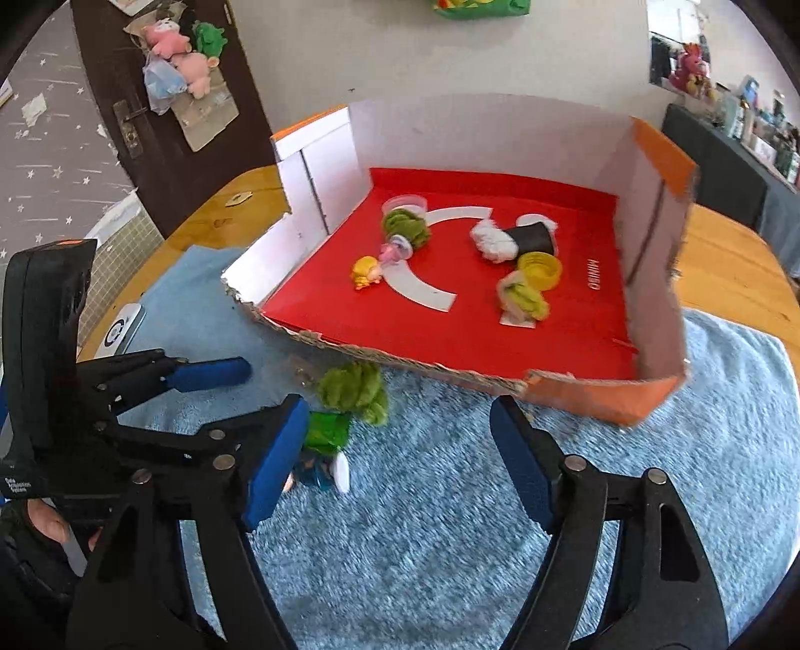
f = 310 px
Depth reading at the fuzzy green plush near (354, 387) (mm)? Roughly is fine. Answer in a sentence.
By my estimate, the fuzzy green plush near (354, 387) is 156 millimetres from the camera.
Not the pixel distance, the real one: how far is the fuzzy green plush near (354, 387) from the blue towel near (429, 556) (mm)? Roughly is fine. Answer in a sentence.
The direct distance between the fuzzy green plush near (354, 387) and the blue towel near (429, 556) works out to 94 millimetres.
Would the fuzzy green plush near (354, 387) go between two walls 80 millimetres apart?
Yes.
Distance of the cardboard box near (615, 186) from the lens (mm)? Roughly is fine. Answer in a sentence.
The camera is separated from the cardboard box near (615, 186) by 203 millimetres.
